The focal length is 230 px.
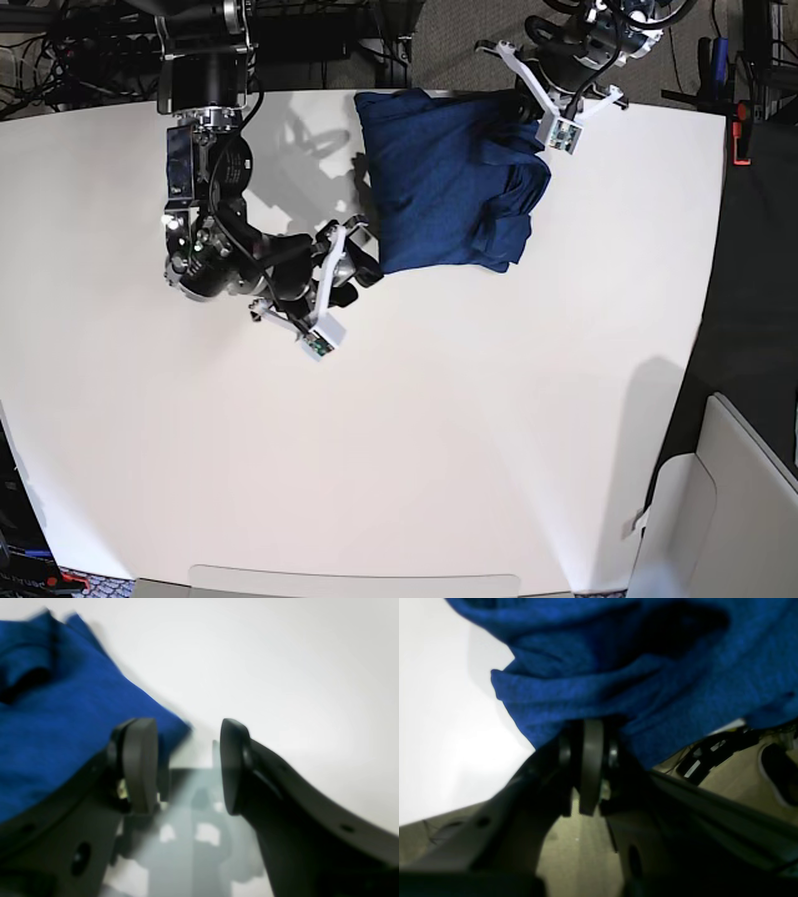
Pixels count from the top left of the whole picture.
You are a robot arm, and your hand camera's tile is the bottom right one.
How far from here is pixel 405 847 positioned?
31.61 inches

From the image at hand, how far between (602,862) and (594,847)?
0.253ft

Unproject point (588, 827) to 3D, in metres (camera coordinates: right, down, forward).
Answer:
(-0.041, 0.327, 0.914)

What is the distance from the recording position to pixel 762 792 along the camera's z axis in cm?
104.0

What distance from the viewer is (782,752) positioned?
3.241 feet

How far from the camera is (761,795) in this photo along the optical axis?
104.0 centimetres

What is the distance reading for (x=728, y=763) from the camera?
3.294ft

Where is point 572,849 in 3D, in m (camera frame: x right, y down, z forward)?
(-0.105, 0.415, 0.909)

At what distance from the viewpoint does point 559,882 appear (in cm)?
91.0

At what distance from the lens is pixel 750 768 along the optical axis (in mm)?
1021

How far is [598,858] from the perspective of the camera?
931 millimetres

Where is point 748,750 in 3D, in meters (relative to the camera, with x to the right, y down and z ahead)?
(0.652, 0.014, 1.011)

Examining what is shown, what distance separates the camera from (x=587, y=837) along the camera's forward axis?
3.007ft
